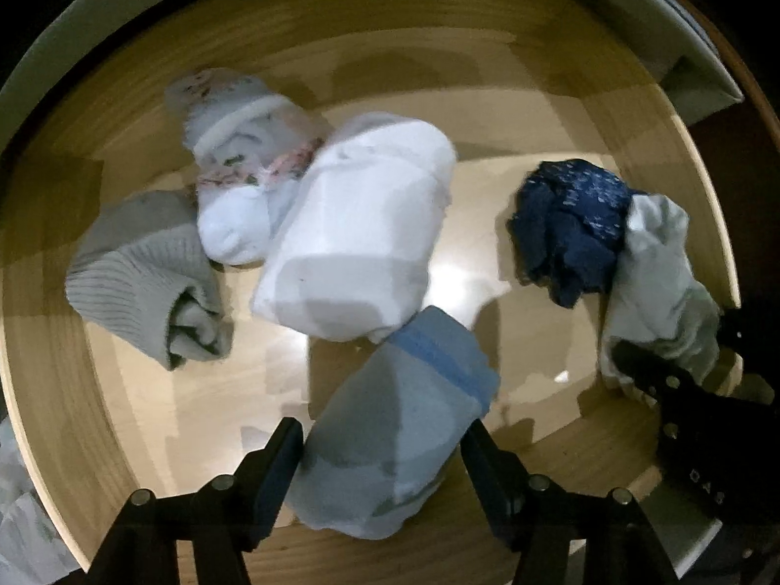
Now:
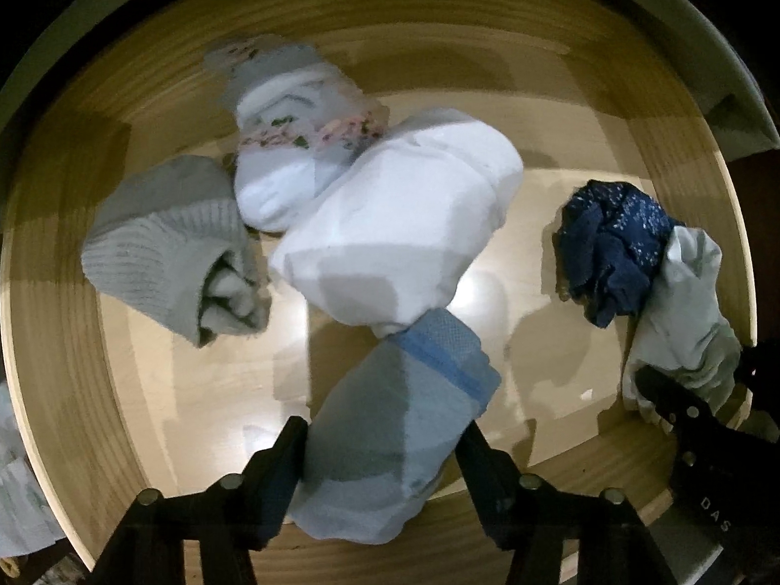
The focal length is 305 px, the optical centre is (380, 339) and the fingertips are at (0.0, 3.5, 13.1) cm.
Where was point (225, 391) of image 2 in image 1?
[207, 407]
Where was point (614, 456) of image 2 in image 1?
[596, 436]
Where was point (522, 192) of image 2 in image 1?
[473, 184]
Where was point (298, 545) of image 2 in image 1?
[284, 546]
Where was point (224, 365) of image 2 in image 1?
[204, 383]
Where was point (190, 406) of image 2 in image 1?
[176, 421]
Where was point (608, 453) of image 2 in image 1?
[590, 433]
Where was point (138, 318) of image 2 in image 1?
[121, 344]
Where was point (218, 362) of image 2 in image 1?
[198, 381]
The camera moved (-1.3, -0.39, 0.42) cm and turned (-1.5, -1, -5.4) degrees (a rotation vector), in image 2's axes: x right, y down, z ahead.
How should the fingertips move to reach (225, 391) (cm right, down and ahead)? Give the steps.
Same point in image 1: (207, 407)
Lens distortion: too large to triangulate
Estimated depth: about 12.1 cm
Right of the camera: about -6.9 cm
Down from the camera: about 2.3 cm
From the fingertips = (right, down, depth) - fingertips = (-6.9, 2.3, 12.1) - (0.0, 3.5, 13.1) = (-6.9, -1.2, -1.0) cm
Would closing now pinch that exact spot? no
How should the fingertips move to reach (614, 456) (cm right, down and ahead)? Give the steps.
Same point in image 1: (596, 436)
Lens distortion: too large to triangulate
Estimated depth: about 12.1 cm
Right of the camera: about 12.8 cm
Down from the camera: about 6.4 cm
From the fingertips = (right, down, depth) - fingertips = (12.8, 6.4, 12.1) - (0.0, 3.5, 13.1) = (12.8, 2.9, -1.0) cm
Would closing now pinch that exact spot? no
